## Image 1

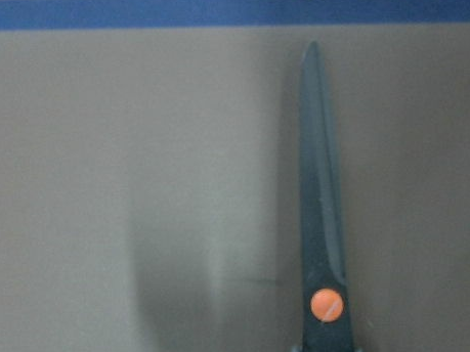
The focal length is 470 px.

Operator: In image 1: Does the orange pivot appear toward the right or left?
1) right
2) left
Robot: 1) right
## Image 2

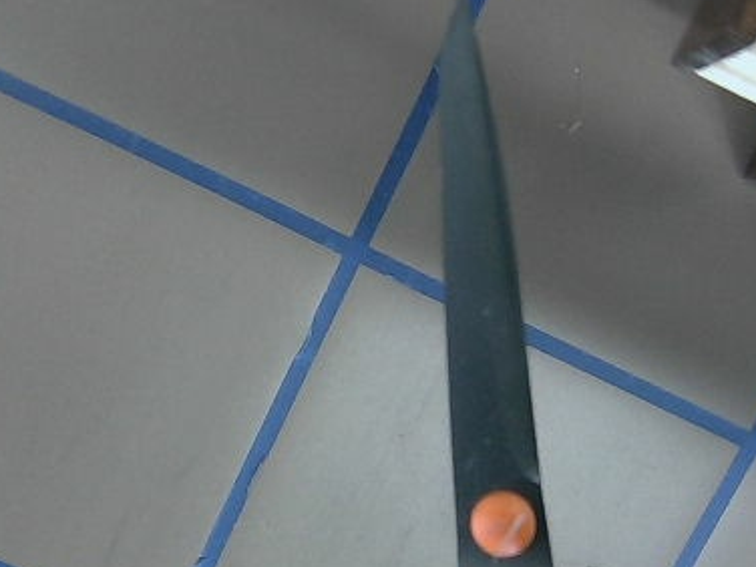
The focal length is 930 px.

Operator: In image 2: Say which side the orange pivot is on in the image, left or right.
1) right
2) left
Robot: 1) right
